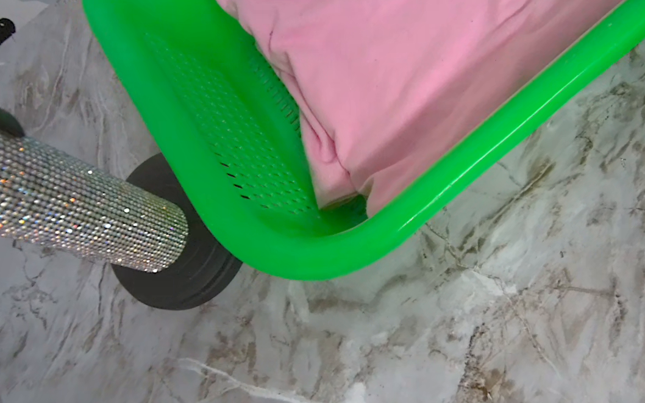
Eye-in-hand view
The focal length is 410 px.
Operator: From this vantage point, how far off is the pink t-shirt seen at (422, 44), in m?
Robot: 0.265 meters.
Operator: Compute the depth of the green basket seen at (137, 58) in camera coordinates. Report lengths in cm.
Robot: 25.2 centimeters.
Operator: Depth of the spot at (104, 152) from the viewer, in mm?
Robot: 378 millimeters.
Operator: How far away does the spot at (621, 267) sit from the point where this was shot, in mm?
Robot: 209 millimeters.
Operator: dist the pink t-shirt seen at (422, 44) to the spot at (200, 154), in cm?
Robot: 14.9 centimeters.
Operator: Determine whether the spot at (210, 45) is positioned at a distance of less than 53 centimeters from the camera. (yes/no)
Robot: Yes.
